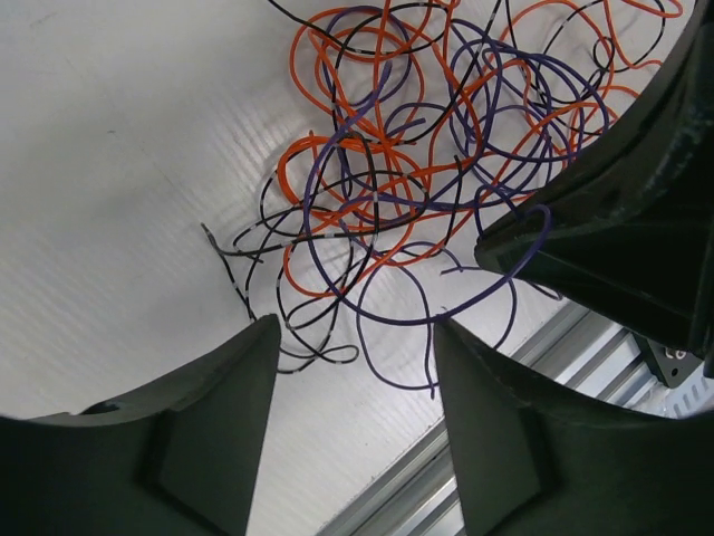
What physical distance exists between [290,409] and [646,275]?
0.566 ft

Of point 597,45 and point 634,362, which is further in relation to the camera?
point 634,362

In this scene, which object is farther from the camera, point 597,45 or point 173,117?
point 597,45

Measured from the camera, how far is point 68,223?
0.184 metres

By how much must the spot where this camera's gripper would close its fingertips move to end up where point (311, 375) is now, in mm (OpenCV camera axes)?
(-16, 34, 80)

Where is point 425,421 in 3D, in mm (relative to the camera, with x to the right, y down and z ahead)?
(48, 85, 258)

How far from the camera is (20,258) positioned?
182 mm

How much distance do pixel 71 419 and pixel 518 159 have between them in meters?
0.229

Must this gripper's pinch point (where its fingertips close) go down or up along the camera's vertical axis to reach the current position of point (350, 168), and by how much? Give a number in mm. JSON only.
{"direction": "up", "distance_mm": 70}

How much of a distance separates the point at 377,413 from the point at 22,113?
215 mm

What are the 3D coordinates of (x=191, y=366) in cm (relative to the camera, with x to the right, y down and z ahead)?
(-3.4, 2.0, 9.9)

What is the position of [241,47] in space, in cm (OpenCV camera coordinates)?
(-4.5, -10.0, 18.9)

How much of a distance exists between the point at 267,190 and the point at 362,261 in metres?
0.058

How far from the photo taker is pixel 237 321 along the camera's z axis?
0.695 feet

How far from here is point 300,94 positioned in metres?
0.199

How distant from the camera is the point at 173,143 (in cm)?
18.9

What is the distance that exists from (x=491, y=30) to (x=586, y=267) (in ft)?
0.472

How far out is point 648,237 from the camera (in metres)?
0.117

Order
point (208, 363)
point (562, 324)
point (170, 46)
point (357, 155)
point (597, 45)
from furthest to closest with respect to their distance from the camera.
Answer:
1. point (562, 324)
2. point (597, 45)
3. point (357, 155)
4. point (170, 46)
5. point (208, 363)

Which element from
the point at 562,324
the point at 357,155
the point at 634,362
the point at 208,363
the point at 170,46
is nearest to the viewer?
the point at 208,363

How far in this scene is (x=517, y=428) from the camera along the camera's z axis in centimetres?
7.0

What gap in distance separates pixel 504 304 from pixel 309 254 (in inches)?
4.83

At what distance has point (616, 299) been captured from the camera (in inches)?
5.57

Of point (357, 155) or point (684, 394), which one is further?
point (684, 394)

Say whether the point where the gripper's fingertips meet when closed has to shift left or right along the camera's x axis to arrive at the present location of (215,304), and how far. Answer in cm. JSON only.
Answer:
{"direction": "left", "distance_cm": 5.9}

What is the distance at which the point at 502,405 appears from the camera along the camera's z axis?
77 mm

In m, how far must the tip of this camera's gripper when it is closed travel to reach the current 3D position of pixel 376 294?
0.082
